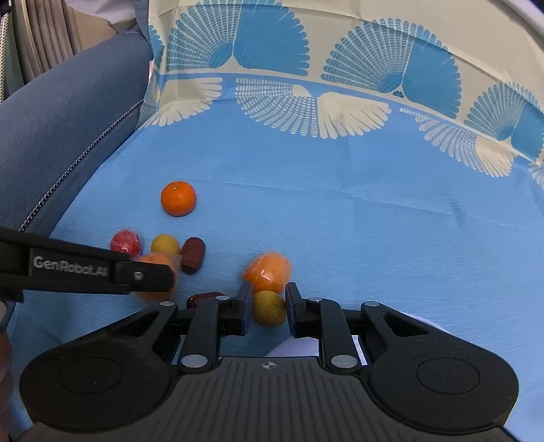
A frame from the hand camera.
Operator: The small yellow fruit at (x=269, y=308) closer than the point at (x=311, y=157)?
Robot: yes
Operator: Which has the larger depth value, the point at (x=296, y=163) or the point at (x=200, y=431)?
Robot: point at (x=296, y=163)
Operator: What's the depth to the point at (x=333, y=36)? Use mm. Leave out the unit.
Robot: 329
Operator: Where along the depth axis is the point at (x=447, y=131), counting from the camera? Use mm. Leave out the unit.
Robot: 350
